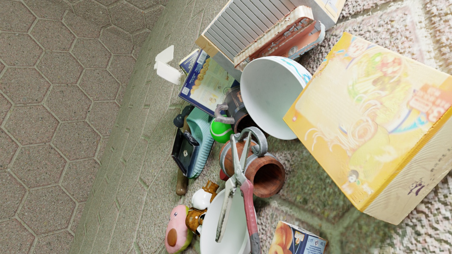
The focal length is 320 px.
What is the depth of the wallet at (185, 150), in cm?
82.4
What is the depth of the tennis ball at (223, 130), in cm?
73.4
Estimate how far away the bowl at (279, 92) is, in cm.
54.2
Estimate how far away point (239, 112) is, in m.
0.610
